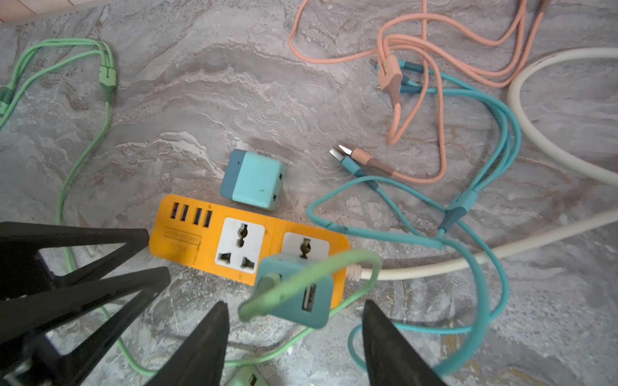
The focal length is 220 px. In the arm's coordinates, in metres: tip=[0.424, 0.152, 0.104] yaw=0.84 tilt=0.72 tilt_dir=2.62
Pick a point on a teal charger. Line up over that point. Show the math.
Teal charger: at (252, 182)
Spot straight below the gripper: (302, 306)
Offset right in the image ~ -0.051 m
Offset up in the image ~ 0.075 m
Image right, in the arm's axes = (cos(yaw), sin(yaw)) = (cos(0.84), sin(0.84)) = (0.667, 0.745)
Image up, in the arm's axes = (-sin(yaw), cos(yaw)) = (-0.745, 0.667)
Move = offset right * image right + offset up * image up = -0.051 * (0.667, 0.745) + 0.075 * (-0.745, 0.667) = (-0.090, 0.012) m
Target = tip + move = (0.424, 0.152) + (-0.090, 0.012) = (0.334, 0.164) m
Length of the move = sqrt((-0.090)**2 + 0.012**2) = 0.091 m
Lined up before the move (within 0.02 m)? 0.091 >= 0.02, so no
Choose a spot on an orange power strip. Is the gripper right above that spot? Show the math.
Orange power strip: at (191, 224)
Spot straight below the gripper: (302, 306)
Offset right in the image ~ -0.098 m
Offset up in the image ~ 0.043 m
Image right, in the arm's axes = (cos(yaw), sin(yaw)) = (cos(0.84), sin(0.84)) = (0.667, 0.745)
Image up, in the arm's axes = (-sin(yaw), cos(yaw)) = (-0.745, 0.667)
Move = offset right * image right + offset up * image up = -0.098 * (0.667, 0.745) + 0.043 * (-0.745, 0.667) = (-0.097, -0.044) m
Target = tip + move = (0.424, 0.152) + (-0.097, -0.044) = (0.327, 0.108) m
Length of the move = sqrt((-0.097)**2 + (-0.044)**2) = 0.107 m
Lined up (within 0.02 m)? 0.107 >= 0.02, so no
